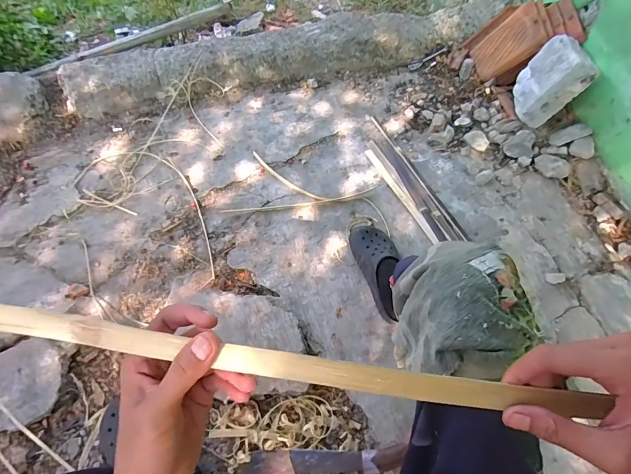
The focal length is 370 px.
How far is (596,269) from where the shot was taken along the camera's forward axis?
1.05m

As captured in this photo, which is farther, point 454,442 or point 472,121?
point 472,121

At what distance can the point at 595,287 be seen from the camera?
3.303ft

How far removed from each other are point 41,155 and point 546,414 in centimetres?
159.2

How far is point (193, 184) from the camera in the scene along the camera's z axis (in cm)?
122.0

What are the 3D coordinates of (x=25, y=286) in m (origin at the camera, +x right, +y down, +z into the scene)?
(-0.792, 0.134, 0.998)

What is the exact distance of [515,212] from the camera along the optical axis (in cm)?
115.7

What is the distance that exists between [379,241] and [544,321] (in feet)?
1.53

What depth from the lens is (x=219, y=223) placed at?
1.12 metres

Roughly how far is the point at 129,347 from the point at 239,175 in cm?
102.4

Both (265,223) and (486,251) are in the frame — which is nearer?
(486,251)

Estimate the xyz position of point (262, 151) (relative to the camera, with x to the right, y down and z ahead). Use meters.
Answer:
(-0.186, -0.299, 1.286)

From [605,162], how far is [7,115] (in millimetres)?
2068

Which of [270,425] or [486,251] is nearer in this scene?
[486,251]

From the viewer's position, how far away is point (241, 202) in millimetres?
1174

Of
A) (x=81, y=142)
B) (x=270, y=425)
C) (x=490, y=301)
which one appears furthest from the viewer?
(x=81, y=142)

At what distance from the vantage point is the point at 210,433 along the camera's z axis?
767 mm

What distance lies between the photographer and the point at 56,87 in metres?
1.46

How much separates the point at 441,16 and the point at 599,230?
109.7cm

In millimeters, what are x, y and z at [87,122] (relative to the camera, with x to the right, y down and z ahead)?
(-849, -426, 1363)

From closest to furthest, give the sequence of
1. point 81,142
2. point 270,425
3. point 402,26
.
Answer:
point 270,425 → point 81,142 → point 402,26

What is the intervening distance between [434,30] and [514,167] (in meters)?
0.73

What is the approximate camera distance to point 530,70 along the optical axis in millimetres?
1270
